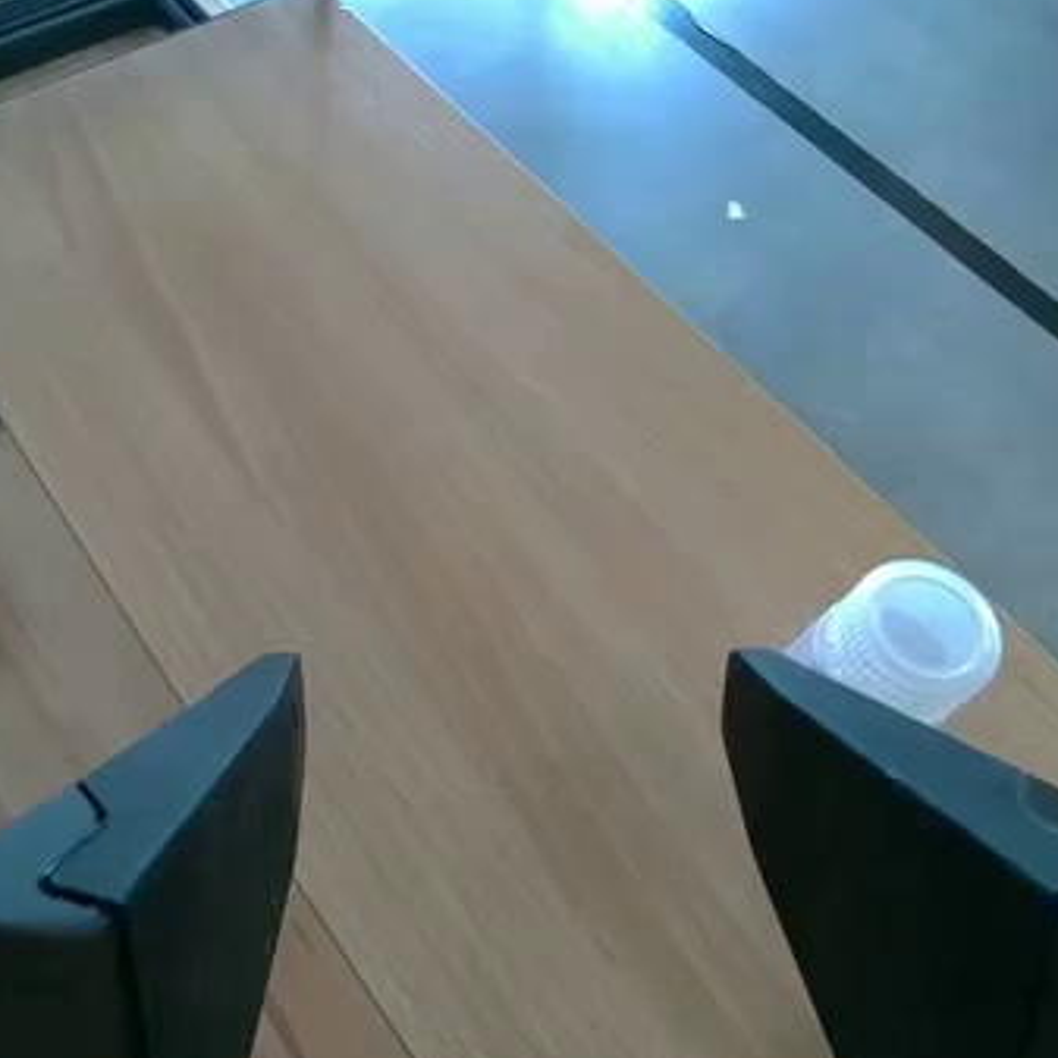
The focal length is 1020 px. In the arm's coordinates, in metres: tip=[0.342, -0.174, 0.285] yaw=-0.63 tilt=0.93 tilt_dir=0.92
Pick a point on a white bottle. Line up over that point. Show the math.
White bottle: pixel (905, 638)
Spot straight below the gripper: (464, 942)
Error right in the picture ≈ 0.091 m
Error up in the picture ≈ 0.052 m
Picture right, in the arm's axes = (cos(yaw), sin(yaw)) = (cos(-0.63), sin(-0.63)) = (0.808, -0.589)
Picture up, in the arm's axes = (-sin(yaw), cos(yaw)) = (0.589, 0.808)
Move = error right × picture right + error up × picture up = 0.091 × (0.808, -0.589) + 0.052 × (0.589, 0.808) = (0.104, -0.012) m
New position = tip + move = (0.342, -0.174) + (0.104, -0.012) = (0.446, -0.186) m
Length of the move = √(0.104² + (-0.012)²) = 0.105 m
Lined up before the move (within 0.02 m)? 0.105 ≥ 0.02, so no
